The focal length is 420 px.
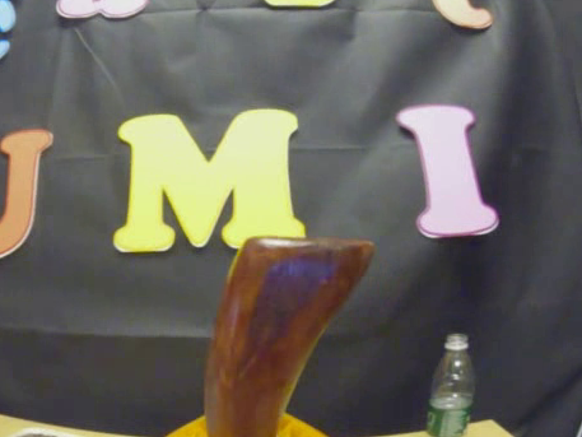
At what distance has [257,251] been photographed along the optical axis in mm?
81

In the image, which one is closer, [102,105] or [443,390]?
[443,390]

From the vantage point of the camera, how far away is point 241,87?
2.676 feet

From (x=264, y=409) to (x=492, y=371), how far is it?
2.863 ft

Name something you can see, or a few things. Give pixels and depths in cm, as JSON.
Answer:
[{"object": "wooden spoon", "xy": [262, 361], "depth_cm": 8.1}]

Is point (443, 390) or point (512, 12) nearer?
point (443, 390)

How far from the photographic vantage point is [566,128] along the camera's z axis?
0.819 m

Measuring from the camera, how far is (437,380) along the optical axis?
1.688ft

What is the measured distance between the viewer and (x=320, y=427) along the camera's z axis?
0.702 m

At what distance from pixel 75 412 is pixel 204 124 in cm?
71.3

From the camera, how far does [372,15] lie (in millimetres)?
869

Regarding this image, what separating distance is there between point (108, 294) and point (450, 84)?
88.5 centimetres

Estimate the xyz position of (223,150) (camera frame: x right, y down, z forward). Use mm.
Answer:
(-130, -152, 785)

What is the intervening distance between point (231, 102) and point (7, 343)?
729 millimetres

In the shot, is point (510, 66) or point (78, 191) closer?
point (78, 191)

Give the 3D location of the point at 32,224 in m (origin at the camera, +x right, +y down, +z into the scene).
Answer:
(-0.508, 0.004, 0.688)

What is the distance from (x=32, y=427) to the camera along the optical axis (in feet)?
1.769

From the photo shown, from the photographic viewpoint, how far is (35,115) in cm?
72.3
